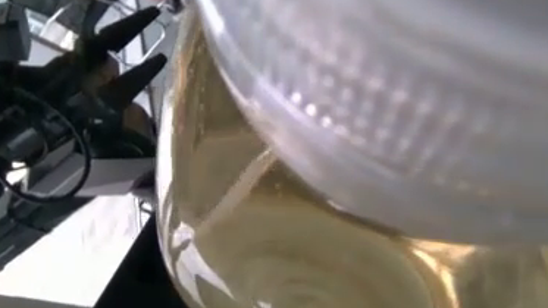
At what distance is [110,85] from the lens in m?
0.497

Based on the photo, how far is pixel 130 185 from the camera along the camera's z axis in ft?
1.601

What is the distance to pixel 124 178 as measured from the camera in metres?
0.476

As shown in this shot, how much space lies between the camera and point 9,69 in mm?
448

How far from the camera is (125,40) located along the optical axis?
56.2 cm

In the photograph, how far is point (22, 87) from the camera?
444 mm
